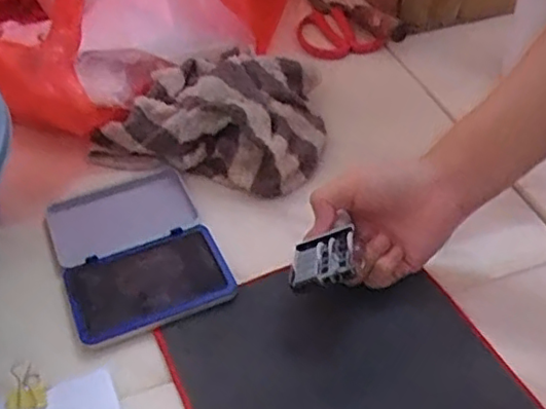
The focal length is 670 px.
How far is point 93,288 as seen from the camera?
0.519 metres

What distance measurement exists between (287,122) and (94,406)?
0.986 ft

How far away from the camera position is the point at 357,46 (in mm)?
766

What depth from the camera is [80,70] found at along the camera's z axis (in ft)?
2.089

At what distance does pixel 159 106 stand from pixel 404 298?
0.984 feet

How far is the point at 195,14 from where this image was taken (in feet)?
2.525

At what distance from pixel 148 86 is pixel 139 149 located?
66 millimetres

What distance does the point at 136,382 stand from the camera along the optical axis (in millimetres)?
470

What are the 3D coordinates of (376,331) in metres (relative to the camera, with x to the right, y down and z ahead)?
(0.074, 0.091, 0.484)

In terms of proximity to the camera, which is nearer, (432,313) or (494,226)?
(432,313)

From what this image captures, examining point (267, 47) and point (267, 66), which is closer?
point (267, 66)

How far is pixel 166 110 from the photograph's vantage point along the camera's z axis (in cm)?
64.0

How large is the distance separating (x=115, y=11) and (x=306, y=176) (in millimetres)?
289

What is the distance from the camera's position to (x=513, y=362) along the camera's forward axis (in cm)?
47.5

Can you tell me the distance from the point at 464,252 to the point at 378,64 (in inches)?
12.04

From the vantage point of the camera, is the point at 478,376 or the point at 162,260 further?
the point at 162,260

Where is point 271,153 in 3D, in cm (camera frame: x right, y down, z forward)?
(-0.1, -4.4, 58.3)

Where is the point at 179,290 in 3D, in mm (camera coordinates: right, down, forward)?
(-72, 66, 518)

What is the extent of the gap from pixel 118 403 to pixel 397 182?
0.820 ft

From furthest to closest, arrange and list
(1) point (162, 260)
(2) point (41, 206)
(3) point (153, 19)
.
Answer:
(3) point (153, 19) > (2) point (41, 206) > (1) point (162, 260)

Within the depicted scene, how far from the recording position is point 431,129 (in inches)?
30.33

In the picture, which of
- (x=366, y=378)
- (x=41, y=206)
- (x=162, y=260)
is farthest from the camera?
(x=41, y=206)

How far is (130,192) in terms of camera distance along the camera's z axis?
2.004 ft
